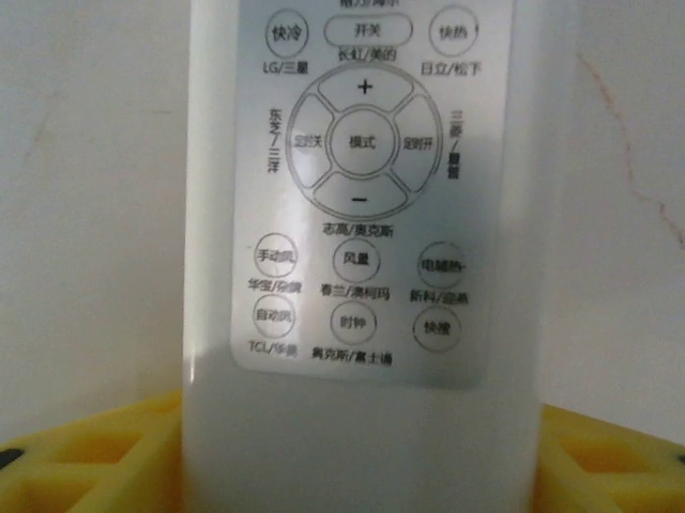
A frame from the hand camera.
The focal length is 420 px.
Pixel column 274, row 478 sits 6 cm from the camera.
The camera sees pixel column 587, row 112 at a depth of 9 cm.
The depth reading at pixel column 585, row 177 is 10 cm.
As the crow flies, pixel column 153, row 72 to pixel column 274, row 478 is 7 cm.
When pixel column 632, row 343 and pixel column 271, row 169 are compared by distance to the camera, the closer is pixel column 271, row 169.
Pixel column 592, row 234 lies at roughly 10 cm from the camera.
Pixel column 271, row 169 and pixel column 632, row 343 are 11 cm apart.
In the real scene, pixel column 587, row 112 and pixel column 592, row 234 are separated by 3 cm, point to point.
